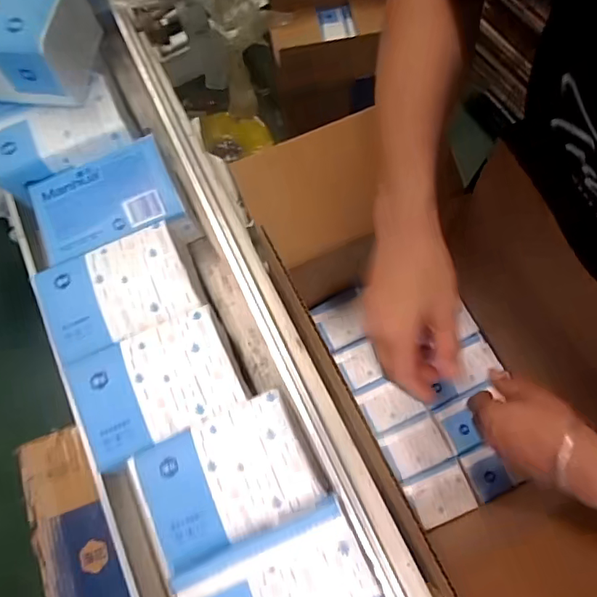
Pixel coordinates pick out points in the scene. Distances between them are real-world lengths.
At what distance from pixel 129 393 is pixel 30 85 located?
265 millimetres

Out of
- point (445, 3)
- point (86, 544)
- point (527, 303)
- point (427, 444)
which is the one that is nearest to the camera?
point (445, 3)

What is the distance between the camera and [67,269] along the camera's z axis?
1.356 ft

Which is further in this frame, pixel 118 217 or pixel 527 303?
pixel 527 303

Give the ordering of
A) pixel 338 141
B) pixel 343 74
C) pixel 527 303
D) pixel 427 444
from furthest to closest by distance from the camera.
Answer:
1. pixel 343 74
2. pixel 427 444
3. pixel 338 141
4. pixel 527 303

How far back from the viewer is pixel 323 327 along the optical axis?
66.3 centimetres

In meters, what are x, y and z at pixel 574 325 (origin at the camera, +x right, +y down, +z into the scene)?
(0.251, 0.024, 0.449)

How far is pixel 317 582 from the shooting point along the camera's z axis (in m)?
0.31

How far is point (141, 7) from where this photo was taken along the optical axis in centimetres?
52.0

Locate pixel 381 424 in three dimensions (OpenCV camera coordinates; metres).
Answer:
(0.109, 0.163, 0.645)

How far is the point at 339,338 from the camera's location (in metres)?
0.67

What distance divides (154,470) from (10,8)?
14.21 inches

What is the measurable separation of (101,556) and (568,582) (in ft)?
2.05

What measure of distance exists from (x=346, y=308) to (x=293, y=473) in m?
0.34

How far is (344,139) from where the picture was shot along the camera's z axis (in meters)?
0.52

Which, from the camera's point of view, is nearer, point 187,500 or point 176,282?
point 187,500

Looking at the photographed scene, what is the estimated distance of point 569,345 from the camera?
45.2cm

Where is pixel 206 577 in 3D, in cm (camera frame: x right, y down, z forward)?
(-5.7, 17.7, 31.9)

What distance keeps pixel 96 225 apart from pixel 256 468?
23.8cm

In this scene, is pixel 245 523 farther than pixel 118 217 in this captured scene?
No

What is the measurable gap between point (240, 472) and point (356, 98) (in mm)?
1130

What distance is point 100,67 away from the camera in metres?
0.46

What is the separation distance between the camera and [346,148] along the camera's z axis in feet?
1.72
